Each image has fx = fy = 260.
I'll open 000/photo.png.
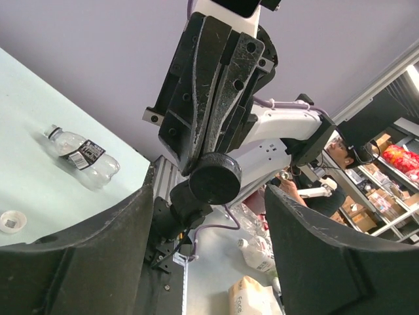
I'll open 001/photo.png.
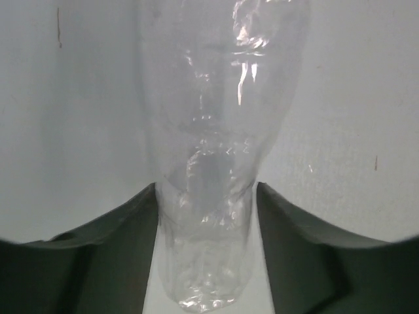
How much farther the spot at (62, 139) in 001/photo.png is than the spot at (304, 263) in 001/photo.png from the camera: 11 centimetres.
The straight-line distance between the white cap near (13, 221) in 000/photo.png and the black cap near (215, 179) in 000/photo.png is 36 centimetres.
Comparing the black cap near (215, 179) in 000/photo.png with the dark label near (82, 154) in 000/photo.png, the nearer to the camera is the black cap.
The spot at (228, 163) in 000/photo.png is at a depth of 14 centimetres.
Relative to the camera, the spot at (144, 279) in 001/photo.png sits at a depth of 11 centimetres.
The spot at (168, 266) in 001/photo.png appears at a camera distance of 20 centimetres.
